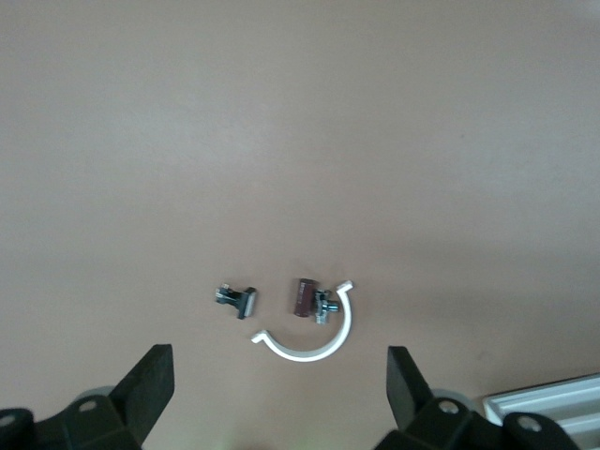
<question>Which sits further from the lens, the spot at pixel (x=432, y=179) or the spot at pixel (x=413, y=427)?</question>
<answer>spot at pixel (x=432, y=179)</answer>
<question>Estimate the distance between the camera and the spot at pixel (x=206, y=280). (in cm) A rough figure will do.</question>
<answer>64</answer>
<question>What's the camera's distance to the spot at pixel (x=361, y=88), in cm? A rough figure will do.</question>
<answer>59</answer>
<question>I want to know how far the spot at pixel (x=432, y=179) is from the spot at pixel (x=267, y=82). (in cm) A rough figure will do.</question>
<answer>32</answer>
